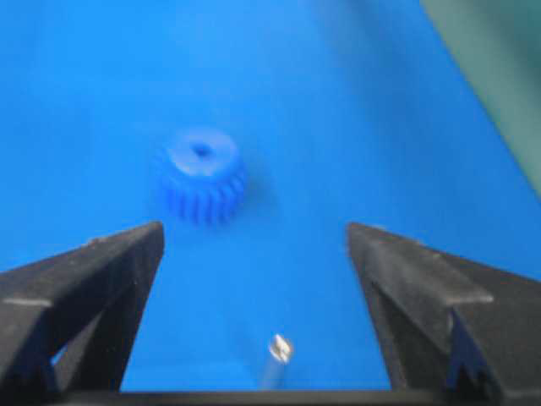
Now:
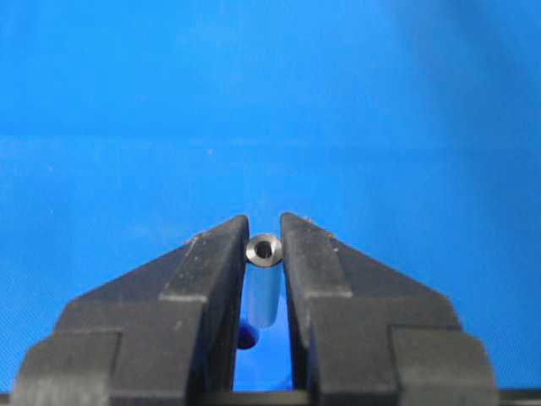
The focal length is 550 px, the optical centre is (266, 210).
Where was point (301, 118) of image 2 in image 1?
[253, 73]
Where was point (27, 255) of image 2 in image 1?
[73, 135]
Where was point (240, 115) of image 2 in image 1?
[212, 70]
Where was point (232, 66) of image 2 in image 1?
[207, 42]
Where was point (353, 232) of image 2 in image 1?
[285, 133]
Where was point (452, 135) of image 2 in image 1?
[356, 86]
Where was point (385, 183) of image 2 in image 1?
[308, 109]
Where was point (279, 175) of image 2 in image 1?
[237, 102]
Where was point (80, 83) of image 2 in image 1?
[103, 48]
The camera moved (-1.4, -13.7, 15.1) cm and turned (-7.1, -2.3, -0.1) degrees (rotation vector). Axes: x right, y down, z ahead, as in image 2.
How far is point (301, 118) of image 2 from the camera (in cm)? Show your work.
Match in image 1: (253, 73)
Lens distortion: small
Corrected for the turn = (253, 73) rotated by (7.1, 2.3, 0.1) degrees = (275, -2)
Parallax in y = -2 - 118 = -120 px
Pixels from centre = -2 - 210 = -212 px
Depth = (focal length * move down - pixels from centre * move ahead) / parallax = (550 * (-13.7) - (-212) * 15.1) / (-120) = (-7535 - (-3201.2)) / (-120) = -4333.8 / (-120) = 36.1 cm
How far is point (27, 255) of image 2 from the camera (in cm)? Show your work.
Match in image 1: (73, 135)
Lens distortion: small
Corrected for the turn = (73, 135) rotated by (7.1, 2.3, 0.1) degrees = (93, 65)
Parallax in y = 65 - 255 = -190 px
Pixels from centre = 65 - 210 = -145 px
Depth = (focal length * move down - pixels from centre * move ahead) / parallax = (550 * (-13.7) - (-145) * 15.1) / (-190) = (-7535 - (-2189.5)) / (-190) = -5345.5 / (-190) = 28.1 cm
